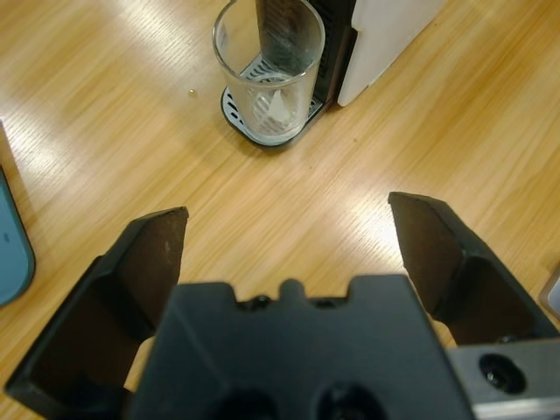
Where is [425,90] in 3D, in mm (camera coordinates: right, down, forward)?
(153, -149, 284)

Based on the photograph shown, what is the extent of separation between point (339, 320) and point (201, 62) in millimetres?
322

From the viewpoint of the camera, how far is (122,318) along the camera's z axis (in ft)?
0.264

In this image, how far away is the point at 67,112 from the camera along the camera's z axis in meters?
0.271

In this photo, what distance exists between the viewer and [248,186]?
10.41 inches

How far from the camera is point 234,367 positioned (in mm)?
43

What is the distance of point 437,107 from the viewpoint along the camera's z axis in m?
0.281

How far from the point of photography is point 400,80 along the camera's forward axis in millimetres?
285

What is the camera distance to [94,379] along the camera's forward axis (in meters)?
0.068

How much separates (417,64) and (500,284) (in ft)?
1.013

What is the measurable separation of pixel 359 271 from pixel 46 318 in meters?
0.303

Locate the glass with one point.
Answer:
[269,71]

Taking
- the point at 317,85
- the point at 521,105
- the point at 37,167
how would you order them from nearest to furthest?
the point at 317,85
the point at 37,167
the point at 521,105

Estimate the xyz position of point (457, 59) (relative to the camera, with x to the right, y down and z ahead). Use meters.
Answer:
(0.194, -0.189, 0.290)

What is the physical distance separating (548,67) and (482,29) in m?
0.090

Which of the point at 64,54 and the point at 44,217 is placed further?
the point at 64,54

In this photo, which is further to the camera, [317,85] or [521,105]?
[521,105]

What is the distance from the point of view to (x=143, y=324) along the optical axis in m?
0.085
